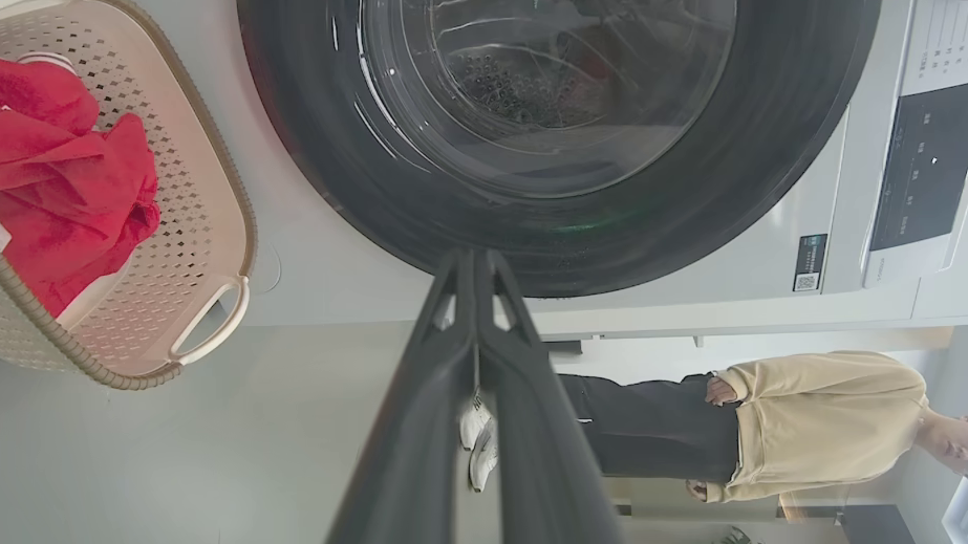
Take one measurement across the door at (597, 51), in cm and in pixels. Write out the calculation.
Physical size ≈ 48.8 cm
Opposite edges: (246, 51), (868, 51)
Size in the image = 868 − 246 = 622 px
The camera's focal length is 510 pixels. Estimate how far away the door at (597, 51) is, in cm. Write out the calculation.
Distance from the camera = focal length × physical size / size in the image = 510 × 48.8 / 622 = 40.0 cm
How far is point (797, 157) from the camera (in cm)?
39.9
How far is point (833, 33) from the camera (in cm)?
35.2
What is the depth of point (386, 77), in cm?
47.5
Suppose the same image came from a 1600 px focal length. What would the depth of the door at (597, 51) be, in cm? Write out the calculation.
Distance from the camera = focal length × physical size / size in the image = 1600 × 48.8 / 622 = 125.5 cm
